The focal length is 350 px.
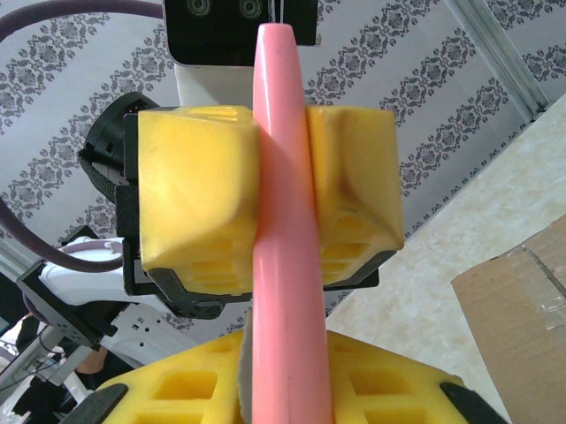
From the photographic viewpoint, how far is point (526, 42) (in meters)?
0.679

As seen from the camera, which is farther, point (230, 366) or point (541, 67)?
point (541, 67)

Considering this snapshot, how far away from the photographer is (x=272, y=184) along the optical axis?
0.061m

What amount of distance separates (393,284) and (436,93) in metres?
0.425

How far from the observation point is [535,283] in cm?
25.9

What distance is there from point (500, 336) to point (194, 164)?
0.898ft

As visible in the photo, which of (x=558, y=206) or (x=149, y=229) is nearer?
(x=149, y=229)

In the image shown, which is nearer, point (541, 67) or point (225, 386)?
point (225, 386)

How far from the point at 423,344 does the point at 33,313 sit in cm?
51.8

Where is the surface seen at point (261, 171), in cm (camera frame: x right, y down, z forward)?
(-0.4, -0.8, 6.2)

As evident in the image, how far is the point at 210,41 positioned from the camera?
0.444 feet

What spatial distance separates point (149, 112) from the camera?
7.0 centimetres

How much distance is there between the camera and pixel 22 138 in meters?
0.664

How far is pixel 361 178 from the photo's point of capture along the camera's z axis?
0.061m

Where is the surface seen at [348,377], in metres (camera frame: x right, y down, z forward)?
(0.013, 0.031, 0.067)

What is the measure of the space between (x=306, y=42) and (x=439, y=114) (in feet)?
2.359

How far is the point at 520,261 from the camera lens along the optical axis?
28.3cm

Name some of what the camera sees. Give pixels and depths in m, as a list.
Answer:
- pink cutter (283, 221): 0.060 m
